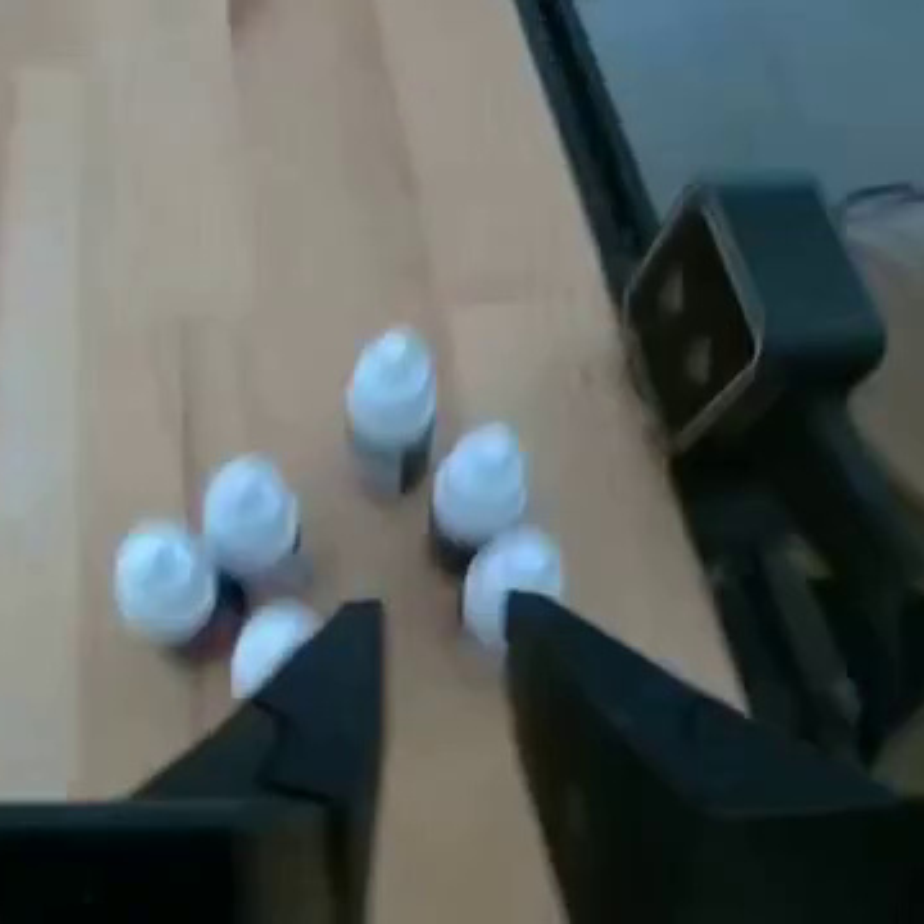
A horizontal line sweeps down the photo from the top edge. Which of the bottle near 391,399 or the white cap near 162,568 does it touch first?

the bottle

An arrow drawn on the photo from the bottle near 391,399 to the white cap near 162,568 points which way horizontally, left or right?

left

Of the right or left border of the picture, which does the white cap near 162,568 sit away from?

right

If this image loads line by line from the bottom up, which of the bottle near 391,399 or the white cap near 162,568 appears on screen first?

the white cap

